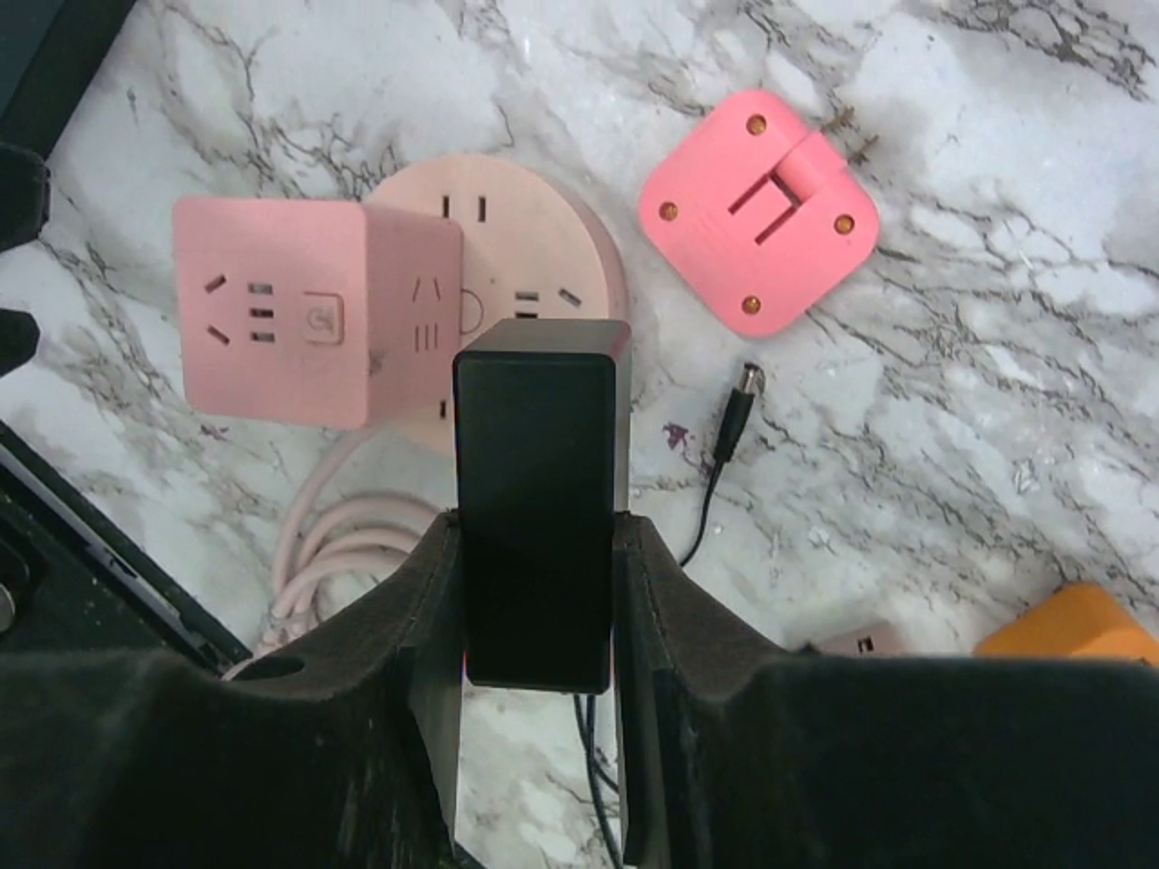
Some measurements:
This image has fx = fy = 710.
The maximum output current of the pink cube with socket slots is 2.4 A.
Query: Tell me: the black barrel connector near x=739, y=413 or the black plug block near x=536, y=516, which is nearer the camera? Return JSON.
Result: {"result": "black plug block"}
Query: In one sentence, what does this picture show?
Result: It shows a gripper holding a black block over a marble-look surface with pink electrical items and cables on it.
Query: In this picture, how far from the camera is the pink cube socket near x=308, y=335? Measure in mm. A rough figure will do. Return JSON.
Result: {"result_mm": 184}
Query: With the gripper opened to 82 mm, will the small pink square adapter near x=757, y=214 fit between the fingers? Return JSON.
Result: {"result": true}
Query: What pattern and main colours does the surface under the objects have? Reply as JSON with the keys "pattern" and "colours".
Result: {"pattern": "marble", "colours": ["white", "grey"]}
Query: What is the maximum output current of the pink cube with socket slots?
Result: Its maximum output current is 2.4 A.
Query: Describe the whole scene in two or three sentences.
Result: A dark gripper holds a black rectangular block above a marble-patterned surface. Around it are a pink cube with socket slots, a round pale pink base with more slots, a bright pink rounded-square piece and a black cable ending in a metal-tipped plug. Part of an orange object shows at the right, and dark equipment is visible at the left.
